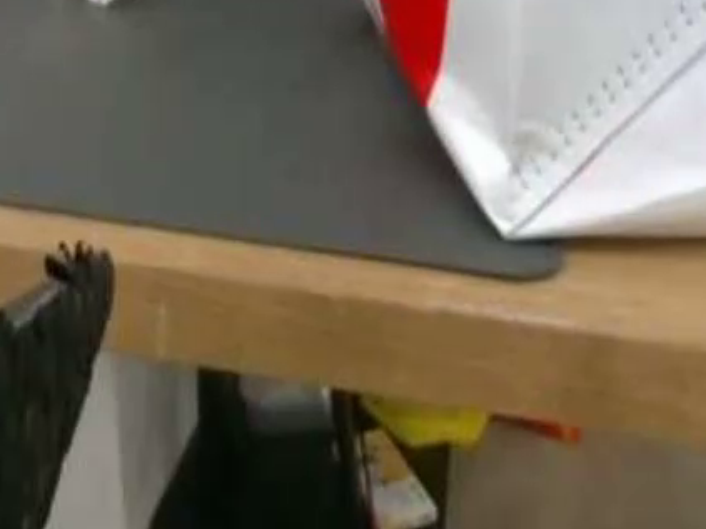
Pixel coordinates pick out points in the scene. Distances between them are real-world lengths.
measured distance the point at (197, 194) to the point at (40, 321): 149mm
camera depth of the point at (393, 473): 1250mm
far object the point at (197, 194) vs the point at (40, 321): the point at (197, 194)
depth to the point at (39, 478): 102mm
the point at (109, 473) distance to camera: 1150mm
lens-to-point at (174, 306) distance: 216mm
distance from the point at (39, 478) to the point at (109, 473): 1109mm
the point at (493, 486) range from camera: 1477mm
